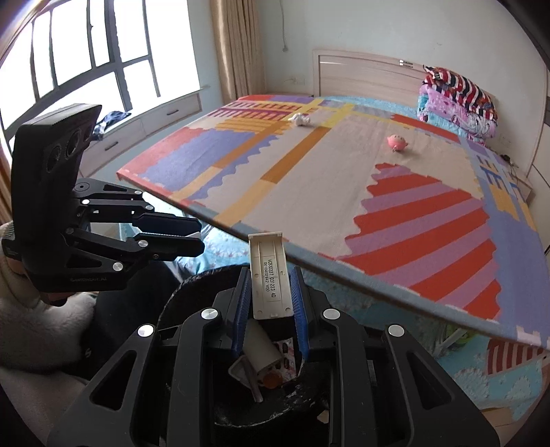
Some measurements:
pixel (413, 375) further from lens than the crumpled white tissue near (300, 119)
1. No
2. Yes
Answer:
1
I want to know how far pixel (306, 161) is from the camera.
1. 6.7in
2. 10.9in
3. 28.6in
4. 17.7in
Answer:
2
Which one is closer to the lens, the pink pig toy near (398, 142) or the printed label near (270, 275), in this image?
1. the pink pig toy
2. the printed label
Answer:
2
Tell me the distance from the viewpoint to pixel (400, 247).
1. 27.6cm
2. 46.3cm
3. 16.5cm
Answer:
3
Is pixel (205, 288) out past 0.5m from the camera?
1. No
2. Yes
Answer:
1
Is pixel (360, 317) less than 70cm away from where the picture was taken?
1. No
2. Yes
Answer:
2
